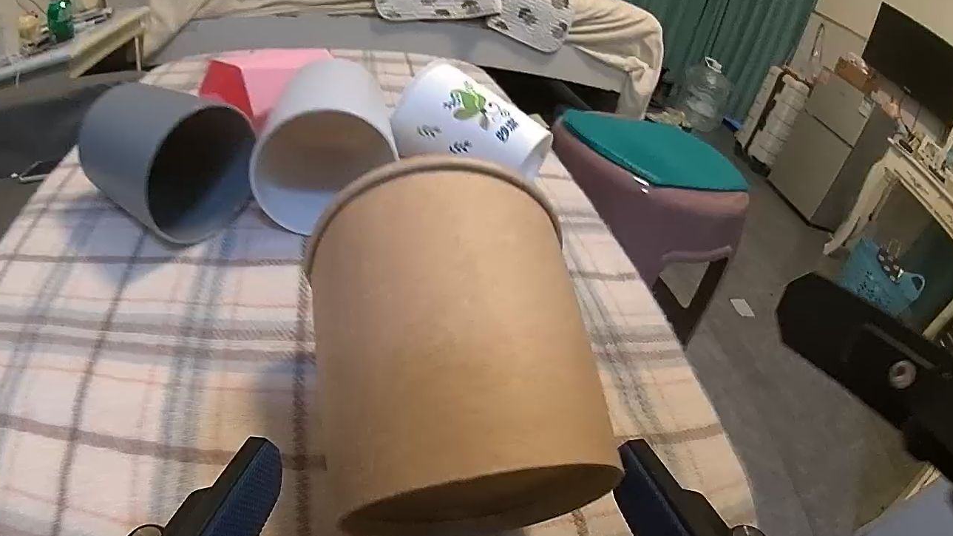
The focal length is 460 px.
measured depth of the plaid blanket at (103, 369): 0.147 metres
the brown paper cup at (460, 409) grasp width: 0.061 metres
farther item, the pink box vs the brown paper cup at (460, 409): the pink box
